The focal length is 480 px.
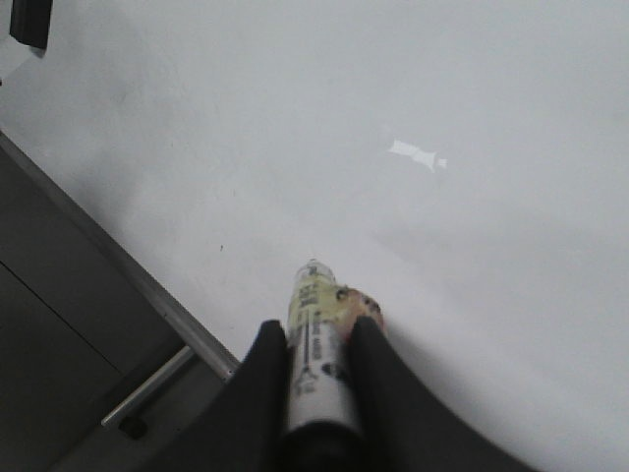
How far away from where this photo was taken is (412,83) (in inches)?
9.04

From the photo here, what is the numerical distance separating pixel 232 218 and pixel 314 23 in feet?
0.446

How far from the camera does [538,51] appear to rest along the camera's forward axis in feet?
0.622

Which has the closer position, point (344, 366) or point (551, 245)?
point (344, 366)

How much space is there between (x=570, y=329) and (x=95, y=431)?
5.023 ft

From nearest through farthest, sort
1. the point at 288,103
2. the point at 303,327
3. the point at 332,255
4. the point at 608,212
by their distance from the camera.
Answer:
the point at 303,327
the point at 608,212
the point at 332,255
the point at 288,103

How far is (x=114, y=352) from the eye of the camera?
1298 millimetres

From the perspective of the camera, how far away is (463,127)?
0.694 feet

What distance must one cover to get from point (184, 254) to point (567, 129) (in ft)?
0.922

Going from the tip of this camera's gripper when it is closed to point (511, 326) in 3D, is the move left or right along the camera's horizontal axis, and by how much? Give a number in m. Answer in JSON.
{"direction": "right", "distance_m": 0.078}

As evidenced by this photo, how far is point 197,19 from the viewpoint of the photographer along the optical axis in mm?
352

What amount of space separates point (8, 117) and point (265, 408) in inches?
28.76

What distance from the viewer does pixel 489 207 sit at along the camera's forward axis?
8.02 inches

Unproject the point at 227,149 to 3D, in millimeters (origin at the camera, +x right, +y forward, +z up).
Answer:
(-63, 332, 52)

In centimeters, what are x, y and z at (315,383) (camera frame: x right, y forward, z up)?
(0.0, 9.1, -3.0)

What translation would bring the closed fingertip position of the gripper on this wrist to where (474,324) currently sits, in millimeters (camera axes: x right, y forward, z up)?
(67, 92, -11)

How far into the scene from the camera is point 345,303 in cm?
13.5

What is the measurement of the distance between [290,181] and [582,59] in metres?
0.163

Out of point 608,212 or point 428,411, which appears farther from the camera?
point 608,212

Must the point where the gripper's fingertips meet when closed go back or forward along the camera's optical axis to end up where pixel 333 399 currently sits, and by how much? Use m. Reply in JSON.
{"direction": "back", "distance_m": 0.029}

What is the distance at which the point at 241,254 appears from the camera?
0.324 meters

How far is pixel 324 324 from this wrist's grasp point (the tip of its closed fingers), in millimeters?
8

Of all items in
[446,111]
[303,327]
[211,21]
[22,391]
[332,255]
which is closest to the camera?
[303,327]

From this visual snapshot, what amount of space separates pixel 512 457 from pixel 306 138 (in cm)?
23.4

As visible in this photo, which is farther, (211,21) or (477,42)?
(211,21)

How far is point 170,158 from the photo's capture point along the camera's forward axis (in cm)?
38.3

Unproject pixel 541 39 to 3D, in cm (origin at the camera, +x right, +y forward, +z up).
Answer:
(8.7, 18.9, 7.2)
